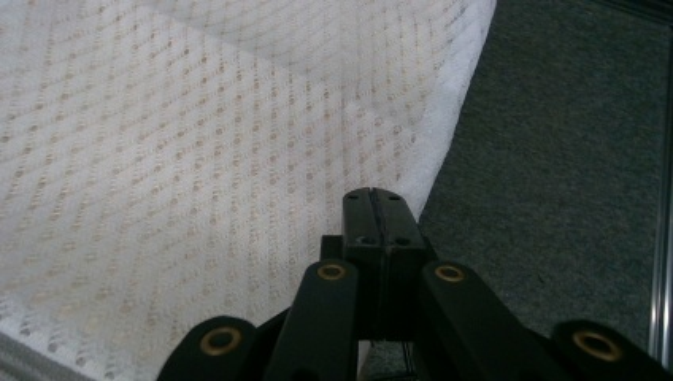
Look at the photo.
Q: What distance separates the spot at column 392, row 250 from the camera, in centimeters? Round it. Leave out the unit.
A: 8
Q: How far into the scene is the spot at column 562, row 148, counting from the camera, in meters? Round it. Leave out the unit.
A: 0.77
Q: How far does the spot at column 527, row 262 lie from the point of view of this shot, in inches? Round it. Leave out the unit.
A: 28
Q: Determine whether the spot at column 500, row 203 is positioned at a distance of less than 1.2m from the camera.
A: Yes
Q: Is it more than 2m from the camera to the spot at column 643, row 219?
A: No
